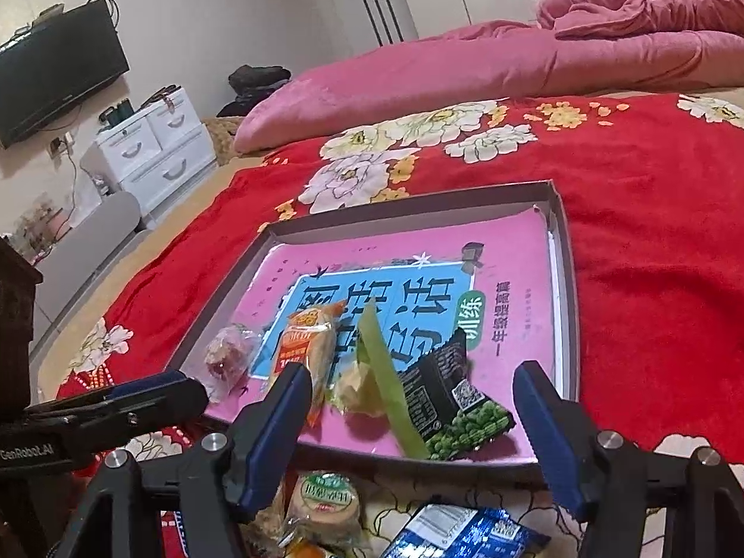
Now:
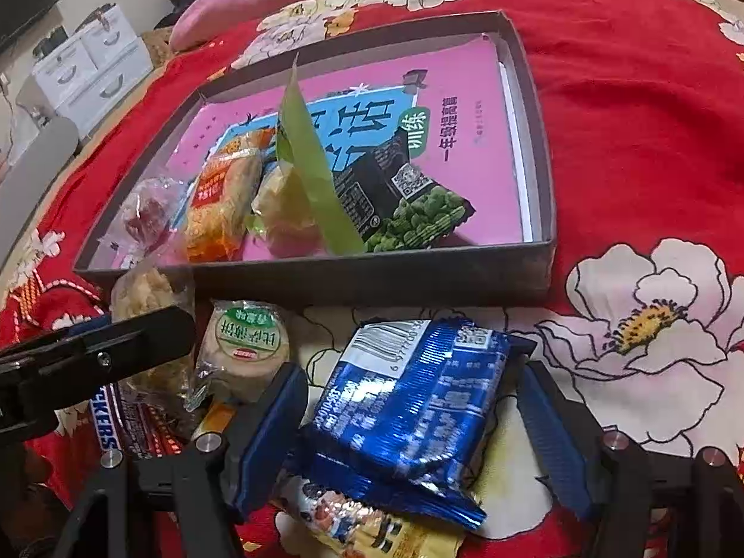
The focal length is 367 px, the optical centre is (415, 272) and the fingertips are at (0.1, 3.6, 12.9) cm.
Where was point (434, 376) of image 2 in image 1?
[471, 552]
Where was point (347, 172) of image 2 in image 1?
[414, 372]
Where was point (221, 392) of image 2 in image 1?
[305, 534]
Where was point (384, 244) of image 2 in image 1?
[443, 442]
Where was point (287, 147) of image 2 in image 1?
[363, 349]
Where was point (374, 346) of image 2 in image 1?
[432, 523]
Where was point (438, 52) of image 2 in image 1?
[494, 221]
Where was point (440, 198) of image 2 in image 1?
[490, 412]
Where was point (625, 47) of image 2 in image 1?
[664, 213]
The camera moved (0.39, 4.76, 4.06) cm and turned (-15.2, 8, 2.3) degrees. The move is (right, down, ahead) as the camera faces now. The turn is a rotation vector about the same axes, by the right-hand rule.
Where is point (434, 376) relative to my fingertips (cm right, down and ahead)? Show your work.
In image 1: (471, 552)
Lens distortion: too large to triangulate
Depth by eye ≈ 9.9 cm
Right of the camera = (x - centre x) · depth / focal length = (434 - 415) · 9.9 / 367 = 0.5 cm
Down from the camera = (y - centre y) · depth / focal length = (376 - 272) · 9.9 / 367 = 2.8 cm
From the fingertips = (right, down, depth) - fingertips = (0.5, 2.8, 9.9) - (0.1, 3.6, 12.9) = (0.4, -0.8, -3.0) cm
If I closed now, would that point be between the fingertips? maybe
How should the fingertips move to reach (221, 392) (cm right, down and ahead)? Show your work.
In image 1: (305, 534)
Lens distortion: too large to triangulate
Depth by eye ≈ 12.1 cm
Right of the camera ≈ -7.5 cm
Down from the camera ≈ 4.6 cm
From the fingertips = (right, down, depth) - fingertips = (-7.5, 4.6, 12.1) - (0.1, 3.6, 12.9) = (-7.6, 1.0, -0.8) cm
If I closed now, would that point be between the fingertips? no
